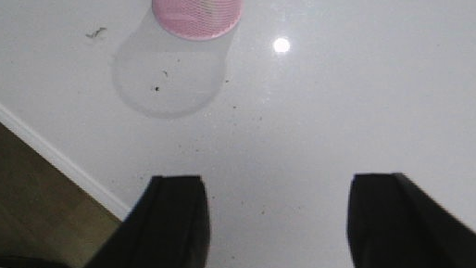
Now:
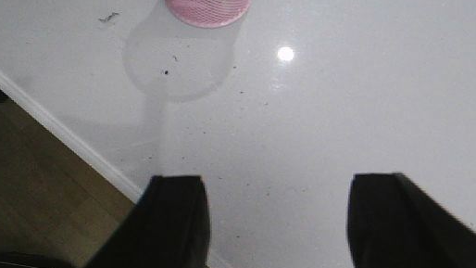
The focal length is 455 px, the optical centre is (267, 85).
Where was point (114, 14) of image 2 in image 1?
[101, 29]
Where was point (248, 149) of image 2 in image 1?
[242, 167]
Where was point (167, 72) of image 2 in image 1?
[157, 88]
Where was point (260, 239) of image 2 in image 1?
[256, 260]
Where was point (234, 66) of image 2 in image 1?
[227, 79]
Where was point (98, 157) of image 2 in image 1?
[89, 179]
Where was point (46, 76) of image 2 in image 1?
[33, 96]
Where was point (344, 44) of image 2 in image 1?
[338, 54]
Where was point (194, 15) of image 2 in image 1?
[184, 28]
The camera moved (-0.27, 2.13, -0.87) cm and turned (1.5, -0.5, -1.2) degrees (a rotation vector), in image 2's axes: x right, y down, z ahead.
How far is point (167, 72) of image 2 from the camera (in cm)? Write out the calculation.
In image 1: (157, 88)
Lens distortion: small
Corrected for the turn = (157, 88) rotated by (-1.5, 0.5, 1.2) degrees = (161, 98)
Disparity in y = 98 - 72 = 26 px
Pixels from centre = 98 - 85 = 13 px
Depth = (focal length × move down - pixels from centre × move ahead) / disparity = (455 × 2.13 - 13 × (-0.87)) / 26 = (969.15 - (-11.31)) / 26 = 980.46 / 26 = 37.7 cm
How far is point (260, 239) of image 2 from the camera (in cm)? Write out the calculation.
In image 1: (256, 260)
Lens distortion: small
Corrected for the turn = (256, 260) rotated by (-1.5, 0.5, 1.2) degrees = (256, 274)
Disparity in y = 274 - 239 = 35 px
Pixels from centre = 274 - 85 = 189 px
Depth = (focal length × move down - pixels from centre × move ahead) / disparity = (455 × 2.13 - 189 × (-0.87)) / 35 = (969.15 - (-164.43)) / 35 = 1133.58 / 35 = 32.4 cm
